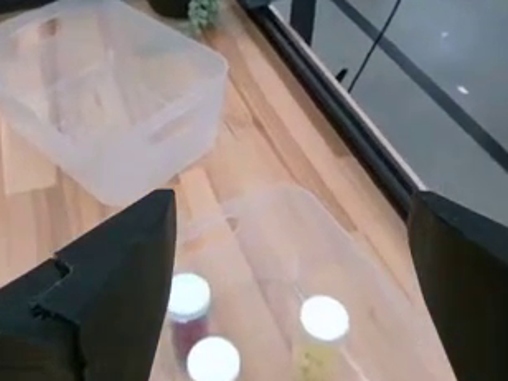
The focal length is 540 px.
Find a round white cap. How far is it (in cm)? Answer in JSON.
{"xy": [213, 360], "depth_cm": 27.1}
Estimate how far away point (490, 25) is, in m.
2.41
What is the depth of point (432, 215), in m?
0.09
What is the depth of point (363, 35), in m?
2.26
